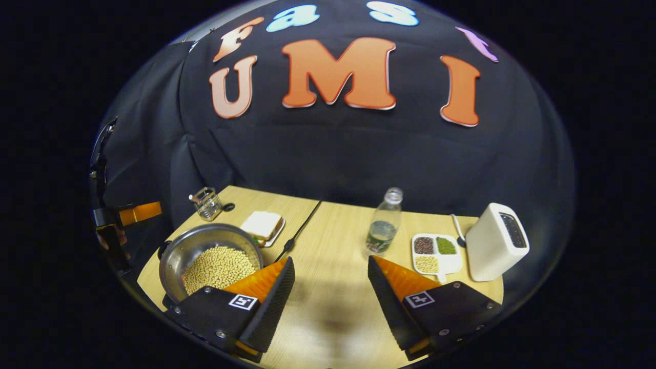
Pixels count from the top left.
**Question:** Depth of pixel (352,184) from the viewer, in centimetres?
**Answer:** roughly 63.1cm

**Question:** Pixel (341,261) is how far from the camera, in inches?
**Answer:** roughly 14.9in

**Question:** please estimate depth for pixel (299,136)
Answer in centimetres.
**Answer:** roughly 56.7cm

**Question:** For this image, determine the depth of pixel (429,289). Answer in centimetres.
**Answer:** roughly 6.5cm

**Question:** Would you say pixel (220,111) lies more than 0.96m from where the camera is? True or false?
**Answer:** false

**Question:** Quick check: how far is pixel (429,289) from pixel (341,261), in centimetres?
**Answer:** roughly 34.5cm

